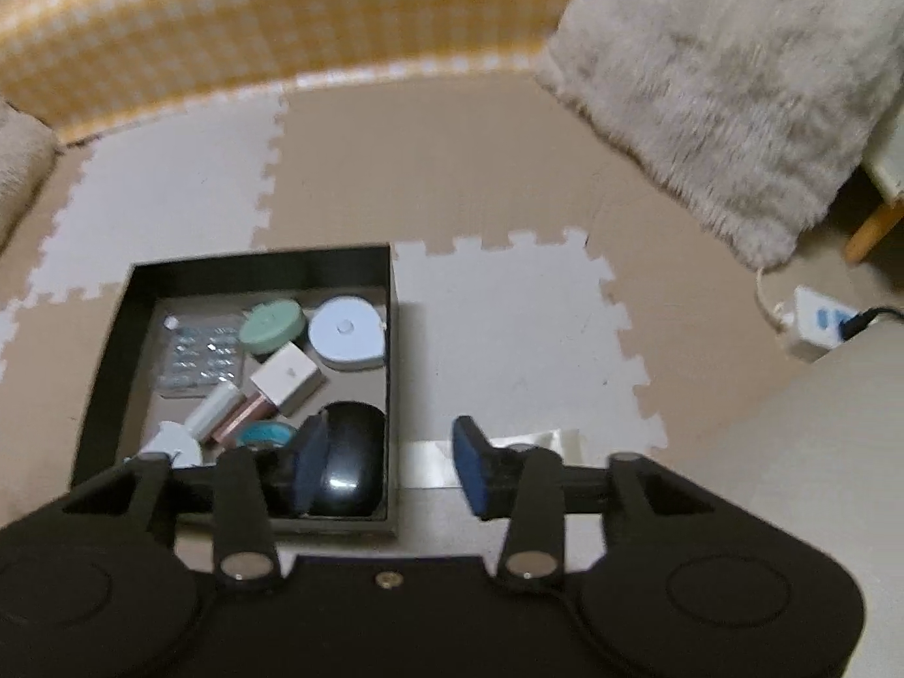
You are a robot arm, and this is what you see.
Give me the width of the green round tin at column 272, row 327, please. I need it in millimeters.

51 millimeters, roughly.

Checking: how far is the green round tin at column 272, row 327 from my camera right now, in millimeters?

Depth: 333 millimeters.

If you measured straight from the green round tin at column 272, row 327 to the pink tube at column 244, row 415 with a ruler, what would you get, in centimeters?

I'd say 6.5 centimeters.

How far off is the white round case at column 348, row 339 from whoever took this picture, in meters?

The white round case at column 348, row 339 sits about 0.334 meters away.

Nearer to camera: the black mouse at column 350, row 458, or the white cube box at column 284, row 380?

The black mouse is in front.

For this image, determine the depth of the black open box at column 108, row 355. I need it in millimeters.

Roughly 295 millimeters.

